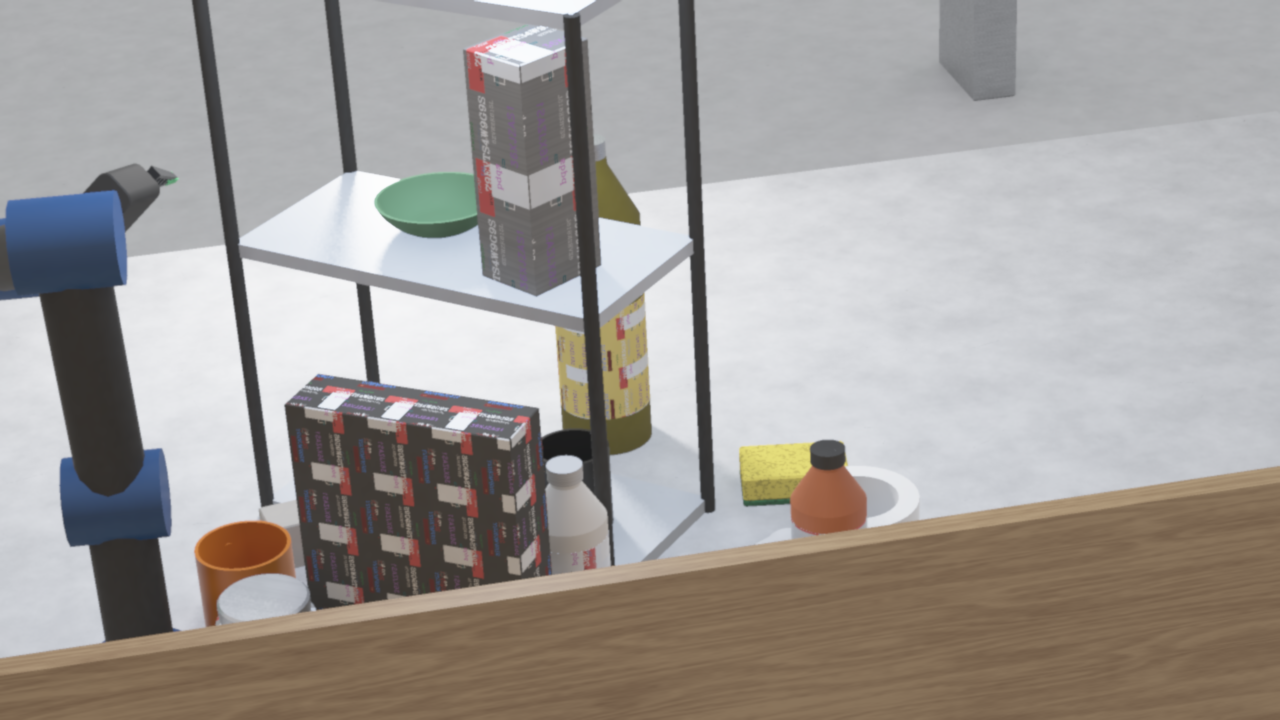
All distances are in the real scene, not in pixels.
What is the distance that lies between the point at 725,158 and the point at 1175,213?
1992mm

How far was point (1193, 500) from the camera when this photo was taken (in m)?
1.675

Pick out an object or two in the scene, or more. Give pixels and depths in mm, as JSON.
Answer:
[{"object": "box", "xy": [526, 158], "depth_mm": 2088}]

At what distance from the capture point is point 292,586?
6.648 ft

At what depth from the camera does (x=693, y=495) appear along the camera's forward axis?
7.753ft

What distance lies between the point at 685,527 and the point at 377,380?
0.373 m

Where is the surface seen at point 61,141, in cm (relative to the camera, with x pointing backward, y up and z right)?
(-507.5, 43.5, -115.0)

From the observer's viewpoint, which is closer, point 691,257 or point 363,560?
point 363,560

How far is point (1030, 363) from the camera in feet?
8.502

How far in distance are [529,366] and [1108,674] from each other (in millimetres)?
1033

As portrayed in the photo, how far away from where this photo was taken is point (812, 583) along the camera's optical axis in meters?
1.644

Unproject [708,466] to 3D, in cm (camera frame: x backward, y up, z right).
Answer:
(-233.7, -9.8, 6.3)

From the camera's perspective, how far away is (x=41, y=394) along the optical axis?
2640 mm

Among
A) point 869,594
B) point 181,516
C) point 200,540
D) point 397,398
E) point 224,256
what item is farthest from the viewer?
point 224,256

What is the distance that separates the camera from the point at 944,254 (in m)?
2.832

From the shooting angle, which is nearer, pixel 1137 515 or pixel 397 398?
pixel 1137 515

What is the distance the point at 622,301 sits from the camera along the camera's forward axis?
2.143 meters

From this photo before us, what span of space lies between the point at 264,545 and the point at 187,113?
123.12 inches
